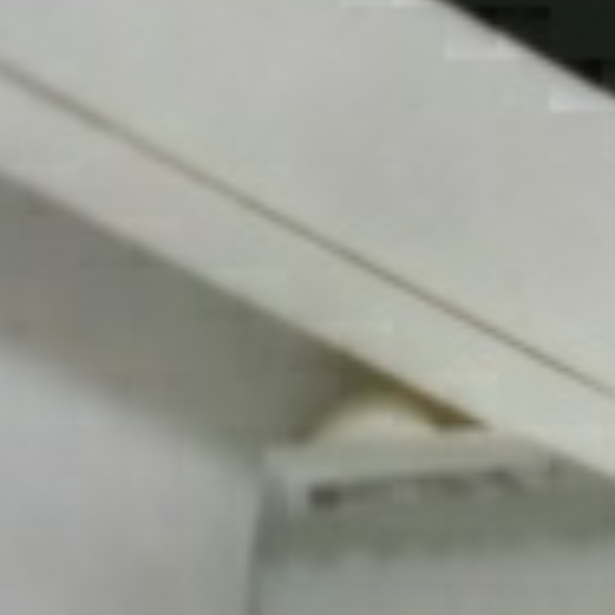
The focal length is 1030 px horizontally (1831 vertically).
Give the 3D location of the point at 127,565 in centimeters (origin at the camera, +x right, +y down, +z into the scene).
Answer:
(-2.7, 2.2, 15.7)

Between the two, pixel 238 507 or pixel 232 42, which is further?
pixel 238 507

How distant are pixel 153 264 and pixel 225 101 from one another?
31mm

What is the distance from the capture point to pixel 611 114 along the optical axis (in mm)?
131

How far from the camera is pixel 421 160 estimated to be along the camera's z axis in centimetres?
13.0

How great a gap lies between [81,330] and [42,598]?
0.023m

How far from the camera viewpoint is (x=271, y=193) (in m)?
0.130

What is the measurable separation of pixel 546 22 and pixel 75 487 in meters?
0.082

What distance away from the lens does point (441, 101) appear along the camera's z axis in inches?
5.13

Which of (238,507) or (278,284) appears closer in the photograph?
(278,284)

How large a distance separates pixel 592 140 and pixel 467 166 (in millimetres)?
16

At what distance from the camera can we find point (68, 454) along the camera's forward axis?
0.157 meters

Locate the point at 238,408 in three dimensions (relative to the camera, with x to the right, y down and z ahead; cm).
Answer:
(-1.0, 0.9, 15.6)

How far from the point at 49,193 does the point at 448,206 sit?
0.049 m

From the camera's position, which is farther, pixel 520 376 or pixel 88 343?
pixel 88 343

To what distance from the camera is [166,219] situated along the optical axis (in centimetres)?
13.0

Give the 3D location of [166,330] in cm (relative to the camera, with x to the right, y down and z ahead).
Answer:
(-2.1, 0.2, 15.6)

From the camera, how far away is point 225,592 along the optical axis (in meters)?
0.157

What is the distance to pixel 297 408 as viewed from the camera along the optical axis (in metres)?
0.156

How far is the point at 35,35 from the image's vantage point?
0.426 feet
